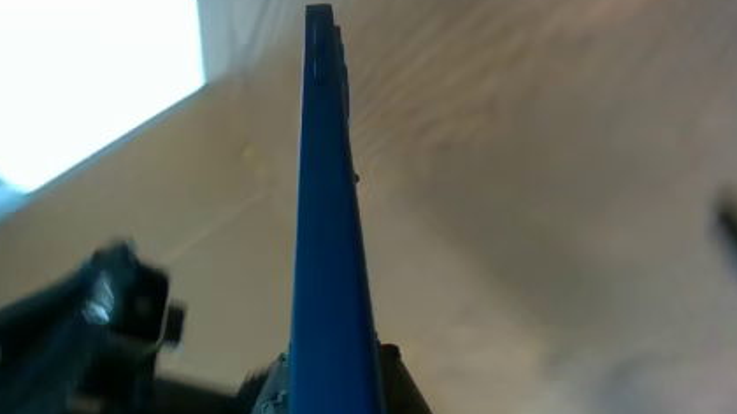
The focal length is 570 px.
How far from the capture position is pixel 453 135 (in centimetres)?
41.2

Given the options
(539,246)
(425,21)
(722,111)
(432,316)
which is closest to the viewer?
(722,111)

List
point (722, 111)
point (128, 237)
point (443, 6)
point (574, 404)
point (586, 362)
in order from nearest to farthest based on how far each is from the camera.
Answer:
point (722, 111)
point (443, 6)
point (586, 362)
point (574, 404)
point (128, 237)

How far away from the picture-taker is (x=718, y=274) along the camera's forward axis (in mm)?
289

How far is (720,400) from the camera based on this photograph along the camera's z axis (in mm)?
351

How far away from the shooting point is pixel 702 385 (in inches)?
13.93

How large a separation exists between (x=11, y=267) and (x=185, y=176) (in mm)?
314

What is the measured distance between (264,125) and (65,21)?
31.0cm

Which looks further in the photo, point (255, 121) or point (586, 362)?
point (255, 121)

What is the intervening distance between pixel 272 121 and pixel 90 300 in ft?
2.082

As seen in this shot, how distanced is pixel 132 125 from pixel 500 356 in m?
0.709

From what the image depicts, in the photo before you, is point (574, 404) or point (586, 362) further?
point (574, 404)

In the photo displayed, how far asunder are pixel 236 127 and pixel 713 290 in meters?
0.819

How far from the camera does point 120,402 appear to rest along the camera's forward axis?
0.220 metres

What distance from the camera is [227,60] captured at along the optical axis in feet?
2.584

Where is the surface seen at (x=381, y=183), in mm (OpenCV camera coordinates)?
(12, -24, 581)

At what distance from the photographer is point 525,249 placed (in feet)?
1.402

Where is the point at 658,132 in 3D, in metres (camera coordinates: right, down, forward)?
(0.129, -0.034, 0.265)

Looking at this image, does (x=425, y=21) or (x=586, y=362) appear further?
(x=586, y=362)

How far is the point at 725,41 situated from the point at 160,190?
0.889m

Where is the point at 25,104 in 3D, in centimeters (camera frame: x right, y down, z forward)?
(-43.2, -12.9, 67.6)

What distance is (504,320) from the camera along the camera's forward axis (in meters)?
0.535

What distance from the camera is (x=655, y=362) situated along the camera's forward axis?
0.379m
